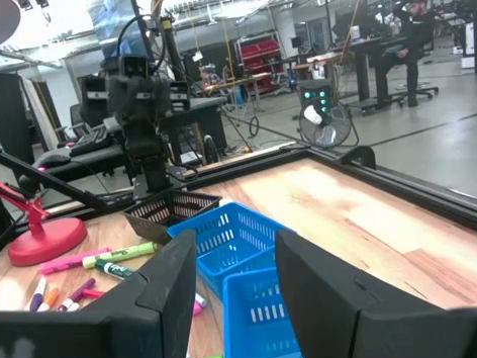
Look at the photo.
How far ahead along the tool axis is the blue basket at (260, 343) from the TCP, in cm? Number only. 14
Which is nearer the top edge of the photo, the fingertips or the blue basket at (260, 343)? the fingertips
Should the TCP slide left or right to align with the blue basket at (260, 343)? right
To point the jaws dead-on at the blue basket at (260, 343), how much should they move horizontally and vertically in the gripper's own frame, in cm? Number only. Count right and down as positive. (4, 19)
